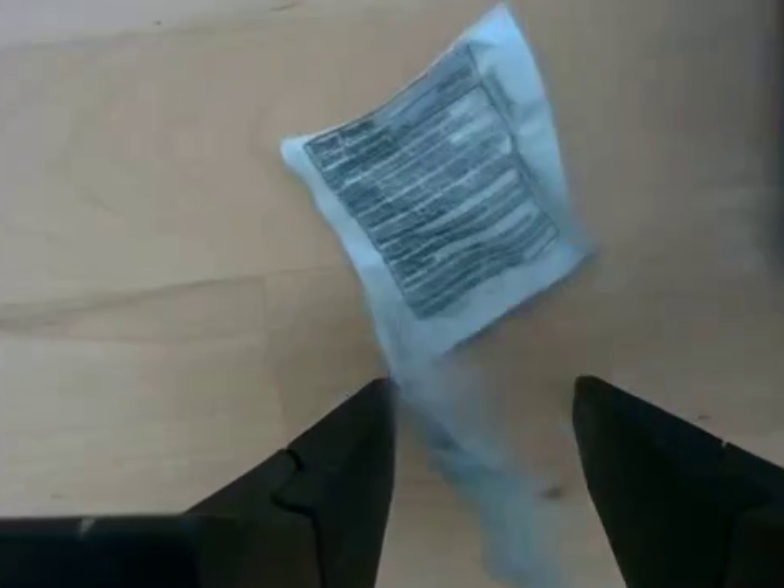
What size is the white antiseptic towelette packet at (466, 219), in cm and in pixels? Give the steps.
Real size ≈ 4.4 cm
Edges: (401, 93), (511, 306)
Size in the image = sqrt((511 - 401)^2 + (306 - 93)^2) = 240 px
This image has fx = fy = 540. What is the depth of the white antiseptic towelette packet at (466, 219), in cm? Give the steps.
Distance = focal length * real size / size in the image = 540 * 4.4 / 240 = 9.9 cm
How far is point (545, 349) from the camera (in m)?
0.106
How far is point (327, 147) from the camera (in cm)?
9.7
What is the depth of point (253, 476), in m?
0.066
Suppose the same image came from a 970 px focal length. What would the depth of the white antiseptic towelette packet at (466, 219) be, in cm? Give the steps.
Distance = focal length * real size / size in the image = 970 * 4.4 / 240 = 17.8 cm
